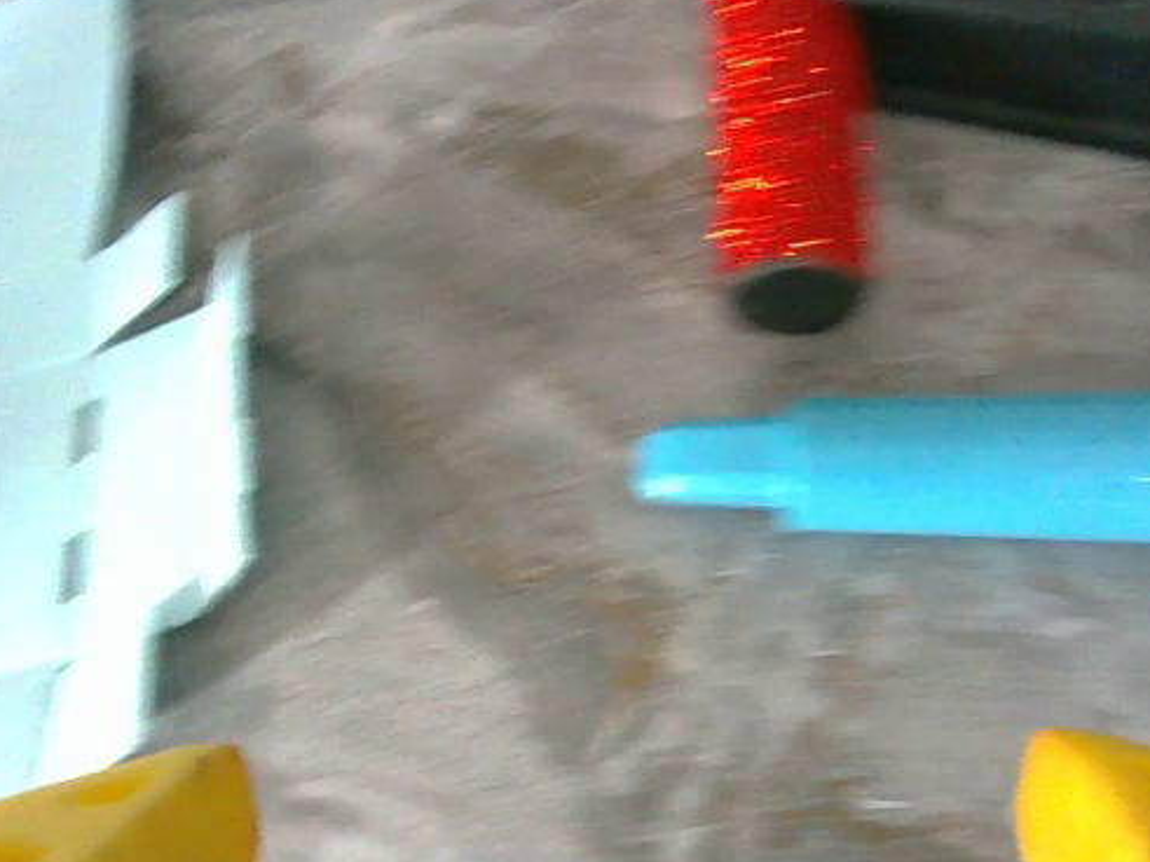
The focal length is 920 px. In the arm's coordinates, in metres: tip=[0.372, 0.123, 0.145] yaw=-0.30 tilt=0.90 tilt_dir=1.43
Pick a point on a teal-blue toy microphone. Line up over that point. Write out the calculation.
Teal-blue toy microphone: at (1045, 474)
Going straight down, the gripper lands at: (747, 829)
Error right in the picture ≈ 0.072 m
Error up in the picture ≈ 0.066 m
Picture right, in the arm's axes = (cos(yaw), sin(yaw)) = (cos(-0.30), sin(-0.30)) = (0.955, -0.296)
Picture up, in the arm's axes = (-sin(yaw), cos(yaw)) = (0.296, 0.955)
Move = error right × picture right + error up × picture up = 0.072 × (0.955, -0.296) + 0.066 × (0.296, 0.955) = (0.088, 0.042) m
New position = tip + move = (0.372, 0.123) + (0.088, 0.042) = (0.460, 0.165) m
Length of the move = √(0.088² + 0.042²) = 0.098 m
Lined up before the move (within 0.02 m)? 0.098 ≥ 0.02, so no
